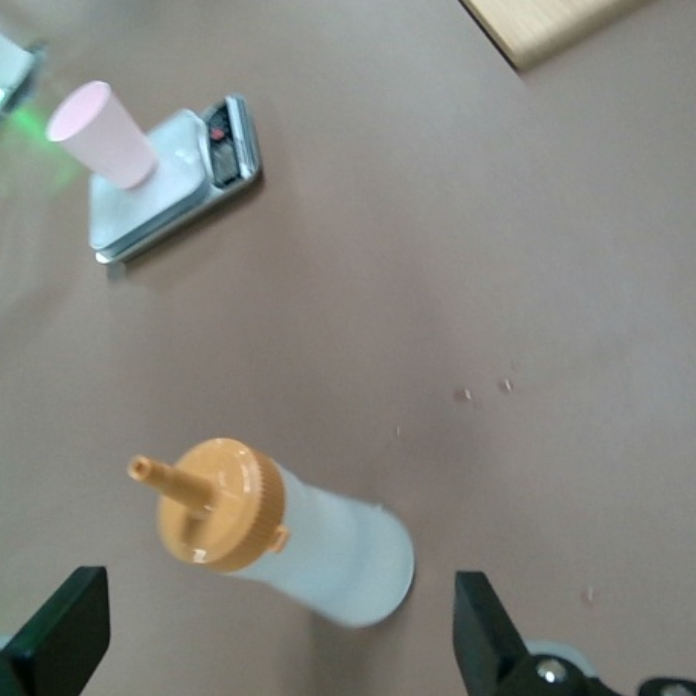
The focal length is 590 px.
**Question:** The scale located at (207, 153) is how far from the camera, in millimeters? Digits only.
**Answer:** 607

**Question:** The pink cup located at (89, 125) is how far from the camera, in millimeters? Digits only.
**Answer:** 545

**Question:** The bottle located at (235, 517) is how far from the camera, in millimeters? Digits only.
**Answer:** 225

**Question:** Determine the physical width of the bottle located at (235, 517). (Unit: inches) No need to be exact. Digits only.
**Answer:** 2

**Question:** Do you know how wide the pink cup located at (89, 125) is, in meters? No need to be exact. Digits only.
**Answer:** 0.07

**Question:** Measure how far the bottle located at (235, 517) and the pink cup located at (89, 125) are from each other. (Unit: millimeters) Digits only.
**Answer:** 466

